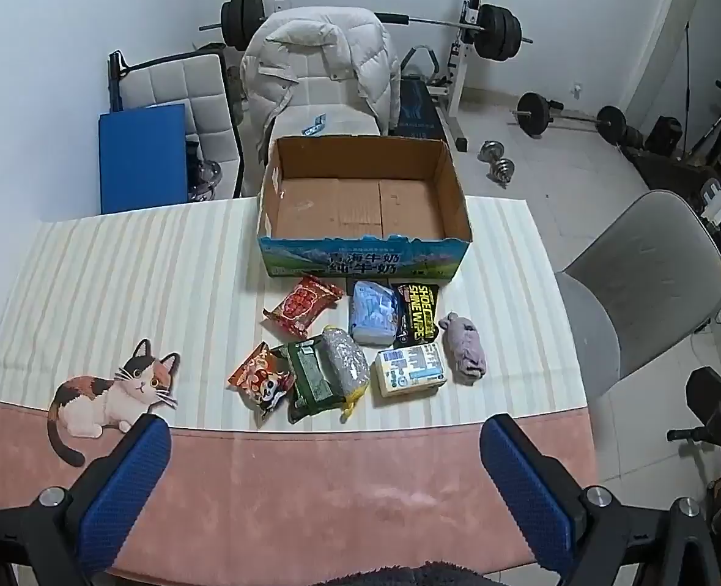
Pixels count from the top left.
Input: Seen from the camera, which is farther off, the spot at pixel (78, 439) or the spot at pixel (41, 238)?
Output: the spot at pixel (41, 238)
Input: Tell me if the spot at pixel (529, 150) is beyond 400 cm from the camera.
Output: no
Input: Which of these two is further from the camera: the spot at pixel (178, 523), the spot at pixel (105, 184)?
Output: the spot at pixel (105, 184)
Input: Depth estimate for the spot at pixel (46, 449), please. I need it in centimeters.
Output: 43.3 cm
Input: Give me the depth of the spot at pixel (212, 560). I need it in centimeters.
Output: 39.5 cm
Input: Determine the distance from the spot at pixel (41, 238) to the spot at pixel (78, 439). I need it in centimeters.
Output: 51.7 cm
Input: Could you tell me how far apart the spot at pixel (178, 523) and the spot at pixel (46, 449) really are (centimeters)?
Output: 28.7 cm
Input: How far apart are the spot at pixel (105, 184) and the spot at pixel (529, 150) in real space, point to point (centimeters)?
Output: 218.7 cm
